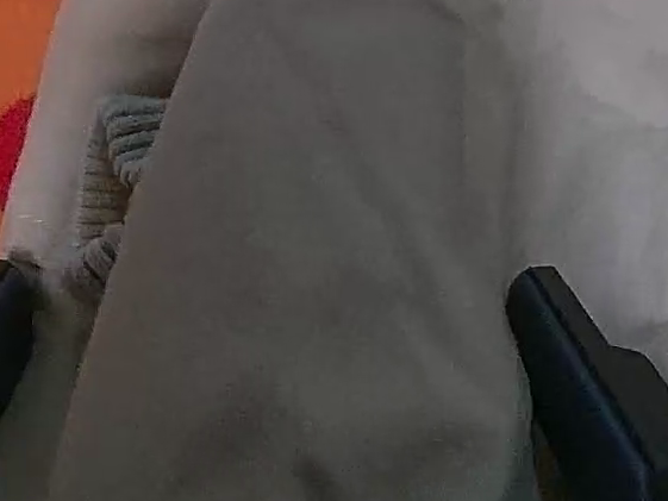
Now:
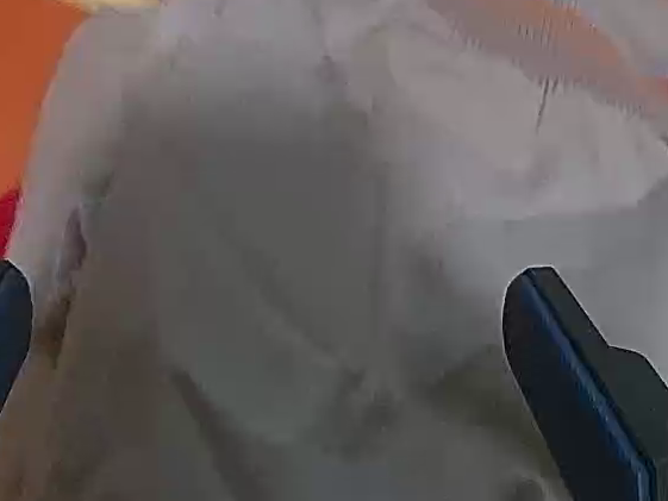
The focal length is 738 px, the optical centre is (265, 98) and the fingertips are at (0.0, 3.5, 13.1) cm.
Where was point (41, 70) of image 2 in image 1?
out of view
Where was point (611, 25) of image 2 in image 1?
out of view
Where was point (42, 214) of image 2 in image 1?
[61, 128]
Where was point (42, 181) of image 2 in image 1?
[63, 84]
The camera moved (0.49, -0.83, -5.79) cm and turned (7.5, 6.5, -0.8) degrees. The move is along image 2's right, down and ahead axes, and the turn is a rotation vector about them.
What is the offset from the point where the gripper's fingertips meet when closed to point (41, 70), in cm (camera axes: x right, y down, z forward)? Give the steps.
In image 1: out of view, so can't triangulate
Depth by eye ≈ 24.7 cm
Right of the camera ≈ -7.8 cm
Down from the camera ≈ -1.0 cm
From the fingertips = (right, down, depth) - fingertips = (-7.8, -1.0, 24.7) - (0.0, 3.5, 13.1) = (-7.8, -4.5, 11.6) cm
Between the fingers? no
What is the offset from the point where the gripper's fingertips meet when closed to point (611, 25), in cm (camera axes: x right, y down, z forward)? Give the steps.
In image 1: out of view, so can't triangulate
Depth by eye ≈ 27.6 cm
Right of the camera ≈ 14.1 cm
Down from the camera ≈ -3.0 cm
From the fingertips = (right, down, depth) - fingertips = (14.1, -3.0, 27.6) - (0.0, 3.5, 13.1) = (14.1, -6.5, 14.5) cm
Between the fingers? no
